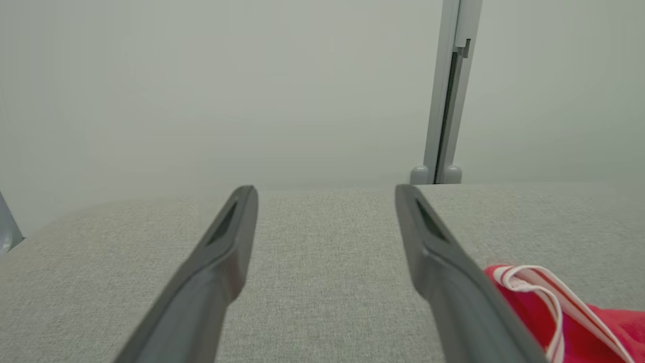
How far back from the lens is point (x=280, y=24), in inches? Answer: 24.6 in
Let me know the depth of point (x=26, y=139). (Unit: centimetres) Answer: 72.8 cm
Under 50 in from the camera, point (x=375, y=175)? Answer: yep
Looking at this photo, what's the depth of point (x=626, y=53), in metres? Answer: 0.636 m
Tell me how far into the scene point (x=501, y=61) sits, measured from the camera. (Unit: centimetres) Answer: 64.9 cm
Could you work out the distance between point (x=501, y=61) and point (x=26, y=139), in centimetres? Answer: 98.6 cm
